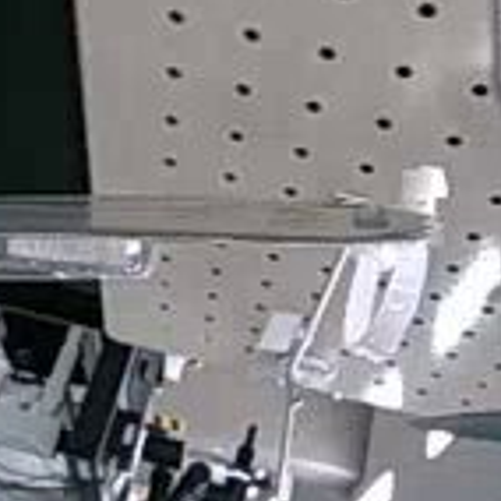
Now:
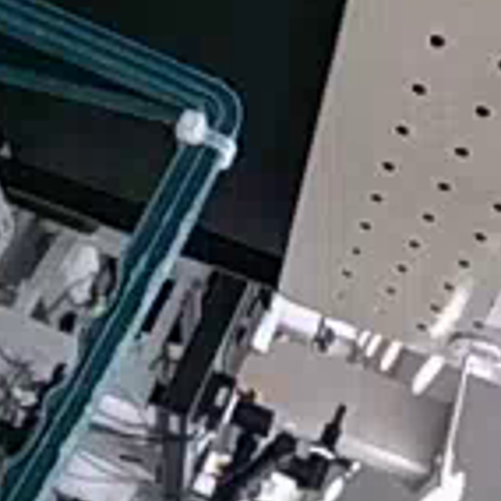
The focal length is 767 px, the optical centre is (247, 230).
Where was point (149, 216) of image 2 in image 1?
moved
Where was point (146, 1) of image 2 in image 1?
out of view
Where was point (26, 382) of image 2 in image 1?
out of view
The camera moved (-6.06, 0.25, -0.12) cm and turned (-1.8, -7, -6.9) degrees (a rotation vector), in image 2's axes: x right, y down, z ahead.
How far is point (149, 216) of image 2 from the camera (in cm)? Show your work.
Match in image 1: it moved, so can't triangulate
Depth by eye ≈ 20.0 cm
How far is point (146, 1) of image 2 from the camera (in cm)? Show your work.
Match in image 1: out of view, so can't triangulate
Depth by eye ≈ 43.7 cm
